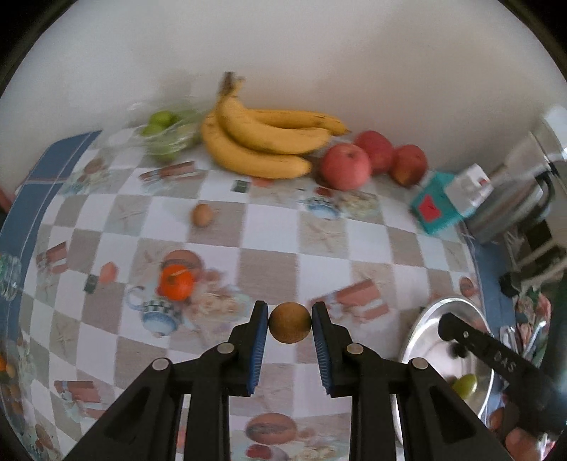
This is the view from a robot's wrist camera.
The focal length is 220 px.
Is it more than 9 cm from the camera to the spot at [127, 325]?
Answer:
yes
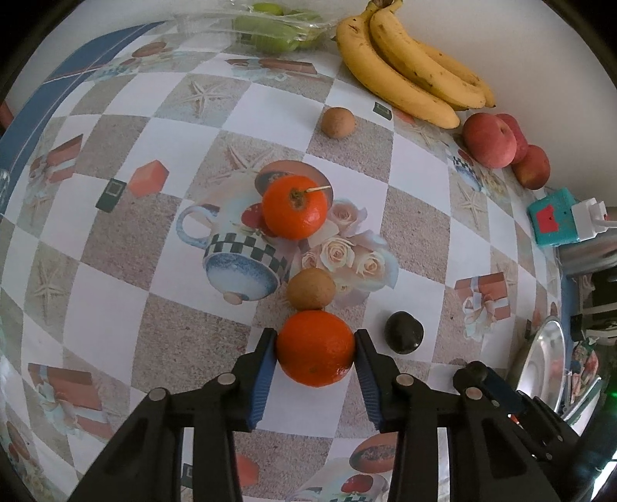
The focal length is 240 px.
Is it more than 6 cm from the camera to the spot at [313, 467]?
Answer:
yes
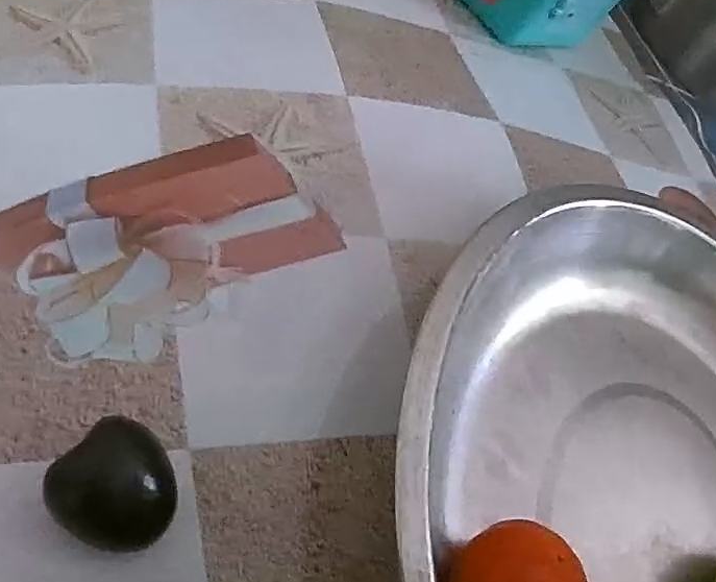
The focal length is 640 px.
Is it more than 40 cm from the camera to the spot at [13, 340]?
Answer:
no
